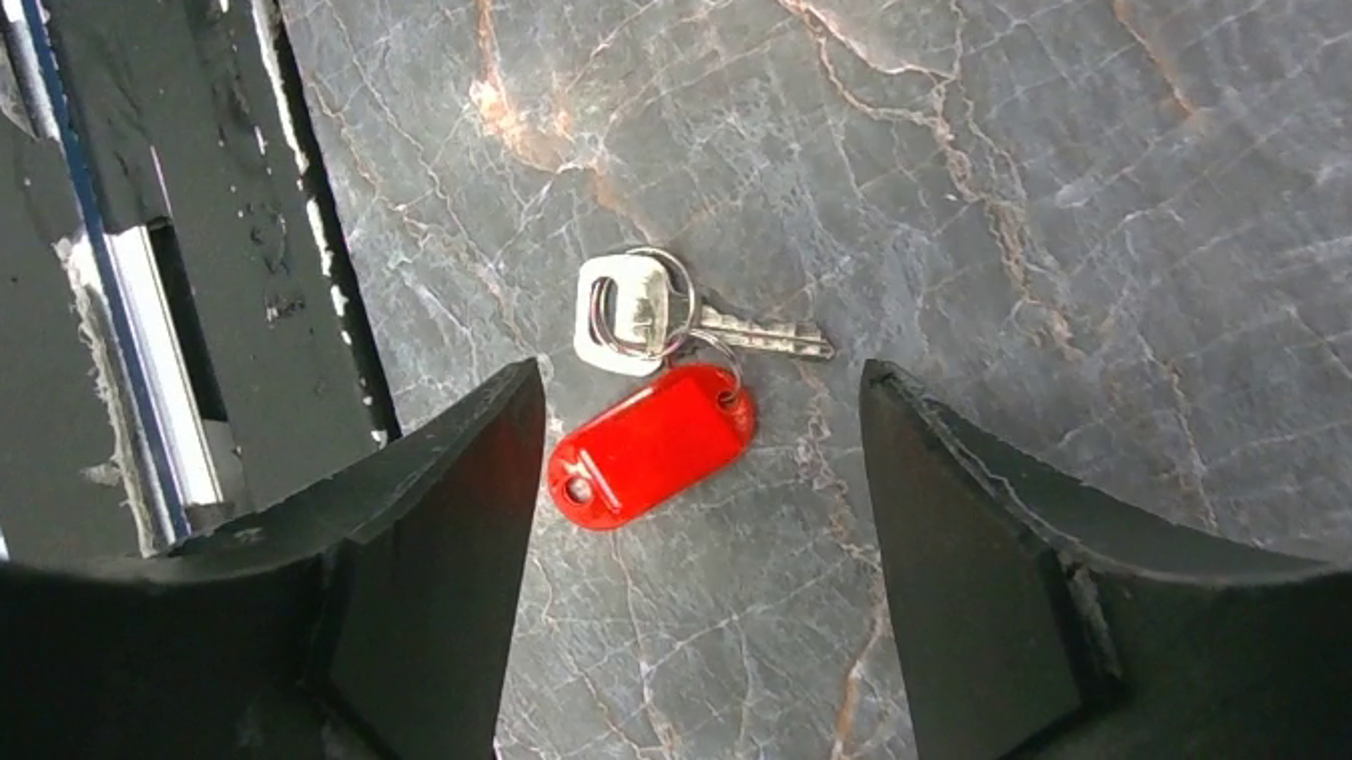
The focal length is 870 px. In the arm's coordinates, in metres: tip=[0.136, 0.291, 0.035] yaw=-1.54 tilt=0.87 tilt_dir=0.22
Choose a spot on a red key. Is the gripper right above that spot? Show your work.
Red key: at (640, 454)
Going straight down, the gripper lands at: (731, 358)
Offset right in the image ≈ -0.017 m
Offset up in the image ≈ -0.018 m
Image right, in the arm's axes = (cos(yaw), sin(yaw)) = (cos(-1.54), sin(-1.54)) = (0.031, -1.000)
Image up, in the arm's axes = (-sin(yaw), cos(yaw)) = (1.000, 0.031)
Move = offset right * image right + offset up * image up = -0.017 * (0.031, -1.000) + (-0.018) * (1.000, 0.031) = (-0.019, 0.016) m
Goal = tip + move = (0.136, 0.291) + (-0.019, 0.016) = (0.117, 0.307) m
Distance to move = sqrt((-0.019)^2 + 0.016^2) = 0.025 m
Lined up (within 0.02 m)? 0.025 >= 0.02, so no
